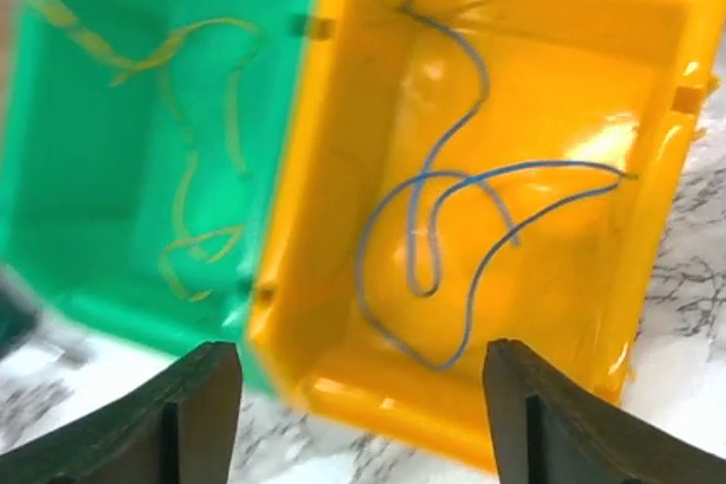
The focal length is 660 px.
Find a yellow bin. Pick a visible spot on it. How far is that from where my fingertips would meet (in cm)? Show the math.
Where the fingertips would meet: pixel (360, 354), depth: about 14.9 cm
Yellow bin: pixel (594, 49), depth: about 25.2 cm
Ahead = object depth - fingertip depth = 25.2 - 14.9 = 10.3 cm
Right of the fingertips: about 8.5 cm
Down from the fingertips: about -10.3 cm
Total distance = sqrt(ahead^2 + right^2 + down^2) = sqrt(10.3^2 + 8.5^2 + (-10.3)^2) = 16.9 cm
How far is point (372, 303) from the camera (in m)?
0.29
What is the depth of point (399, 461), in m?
0.30
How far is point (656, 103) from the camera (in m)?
0.22
